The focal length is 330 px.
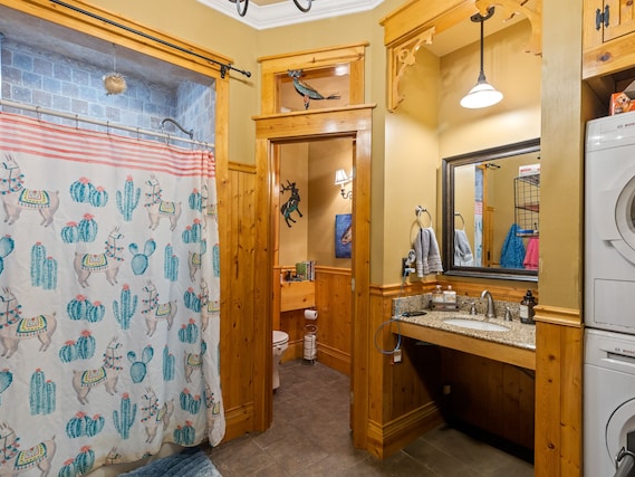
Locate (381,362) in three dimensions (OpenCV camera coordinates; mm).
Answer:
(403, 792, 2137)

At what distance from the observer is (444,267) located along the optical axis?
2.58 metres

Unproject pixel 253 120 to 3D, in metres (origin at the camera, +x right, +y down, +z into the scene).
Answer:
(-0.46, -0.85, 2.35)

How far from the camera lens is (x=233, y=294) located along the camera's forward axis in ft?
7.42

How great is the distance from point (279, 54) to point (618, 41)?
5.99 ft

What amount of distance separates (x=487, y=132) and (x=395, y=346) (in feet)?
5.31

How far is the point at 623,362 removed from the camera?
1292 millimetres

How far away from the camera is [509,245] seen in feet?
7.49

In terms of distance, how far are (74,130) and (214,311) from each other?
1253mm

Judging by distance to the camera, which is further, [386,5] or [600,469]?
[386,5]

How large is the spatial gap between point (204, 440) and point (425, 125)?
270cm

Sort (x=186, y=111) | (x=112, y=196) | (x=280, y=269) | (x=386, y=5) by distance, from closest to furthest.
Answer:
(x=112, y=196)
(x=386, y=5)
(x=186, y=111)
(x=280, y=269)

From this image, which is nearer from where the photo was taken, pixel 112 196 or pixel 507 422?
pixel 112 196

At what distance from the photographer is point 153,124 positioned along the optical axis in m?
2.76

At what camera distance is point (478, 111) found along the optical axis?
7.91 ft

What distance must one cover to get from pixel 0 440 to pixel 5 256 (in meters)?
0.84

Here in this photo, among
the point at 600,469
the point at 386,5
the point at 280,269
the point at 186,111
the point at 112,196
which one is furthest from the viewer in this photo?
the point at 280,269

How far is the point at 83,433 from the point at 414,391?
202 centimetres

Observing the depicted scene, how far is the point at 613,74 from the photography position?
4.69 ft

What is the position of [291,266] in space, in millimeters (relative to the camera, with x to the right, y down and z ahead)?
(-307, 327, 3859)

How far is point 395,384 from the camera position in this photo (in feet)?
7.26

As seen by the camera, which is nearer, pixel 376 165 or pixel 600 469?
pixel 600 469

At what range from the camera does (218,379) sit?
2.05 m
